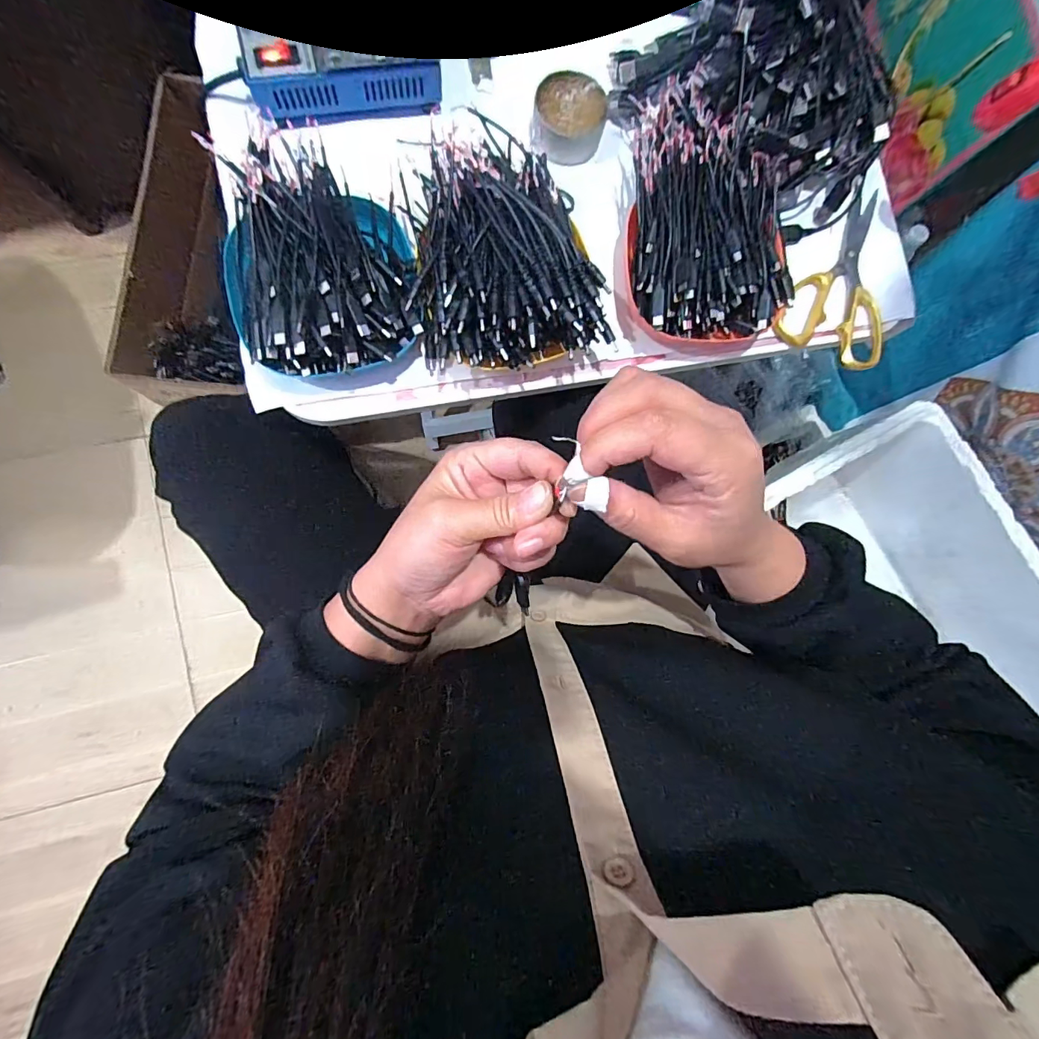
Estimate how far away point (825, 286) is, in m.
0.431
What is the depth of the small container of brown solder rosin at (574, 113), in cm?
41.3
